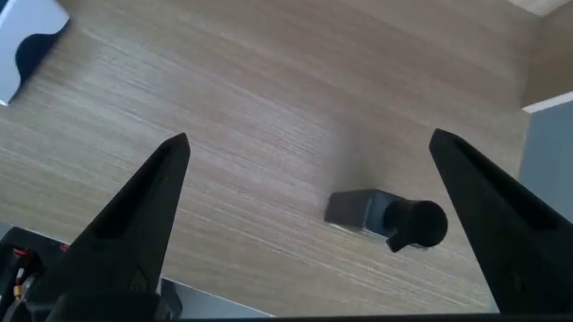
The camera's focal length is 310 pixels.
Operator: ok so the spot at (110, 214) and the spot at (244, 145), which one is further away from the camera in this shot
Robot: The spot at (244, 145)
Operator: How far is the spot at (244, 145) located from the spot at (376, 126)?
Robot: 16.1 cm
Operator: How far is the spot at (418, 268) away from the spot at (284, 105)?
Robot: 24.4 cm
Operator: Estimate the distance between the camera and the spot at (518, 135).
Robot: 41.1 cm
Operator: how far away is the spot at (418, 268) from the camera in this shot
Robot: 35.7 cm
Operator: Estimate the camera's range to the spot at (59, 176).
Robot: 29.7 cm
Operator: So how far is the spot at (59, 176) from the spot at (110, 214)?
Robot: 27.9 cm
